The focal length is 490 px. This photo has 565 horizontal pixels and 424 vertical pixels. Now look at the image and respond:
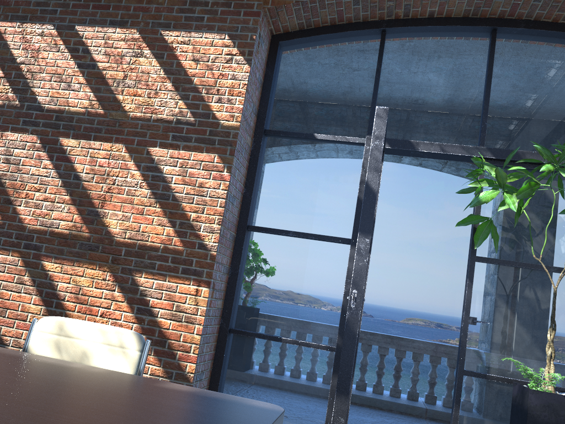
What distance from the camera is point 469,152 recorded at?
3716 millimetres

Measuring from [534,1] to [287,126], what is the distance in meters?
2.05

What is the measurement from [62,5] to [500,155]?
3.77 m

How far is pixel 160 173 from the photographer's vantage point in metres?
3.70

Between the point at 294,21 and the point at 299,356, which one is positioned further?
the point at 294,21

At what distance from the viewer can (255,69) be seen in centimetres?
384

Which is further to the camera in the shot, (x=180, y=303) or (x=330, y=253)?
(x=330, y=253)

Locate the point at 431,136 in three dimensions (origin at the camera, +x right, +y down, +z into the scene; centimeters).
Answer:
(118, -76, 387)

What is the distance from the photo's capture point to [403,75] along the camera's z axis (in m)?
4.00

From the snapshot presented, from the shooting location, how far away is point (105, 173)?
3781mm

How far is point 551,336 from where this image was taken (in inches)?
117

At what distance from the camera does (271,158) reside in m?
4.07

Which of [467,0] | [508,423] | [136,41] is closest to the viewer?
[508,423]

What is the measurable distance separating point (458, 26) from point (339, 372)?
288cm

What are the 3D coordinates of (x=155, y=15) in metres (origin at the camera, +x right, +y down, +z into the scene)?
(-1.03, -1.74, 3.95)

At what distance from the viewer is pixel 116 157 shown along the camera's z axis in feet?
12.4

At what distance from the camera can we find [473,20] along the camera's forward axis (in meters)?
3.89

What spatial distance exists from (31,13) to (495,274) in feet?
14.2

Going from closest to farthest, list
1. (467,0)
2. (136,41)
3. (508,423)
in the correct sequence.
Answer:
(508,423) < (467,0) < (136,41)

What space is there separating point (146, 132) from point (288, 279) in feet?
5.22

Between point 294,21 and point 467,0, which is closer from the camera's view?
point 467,0

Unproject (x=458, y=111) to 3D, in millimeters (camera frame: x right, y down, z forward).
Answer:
(1395, -947, 3868)

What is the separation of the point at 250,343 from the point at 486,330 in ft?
5.81
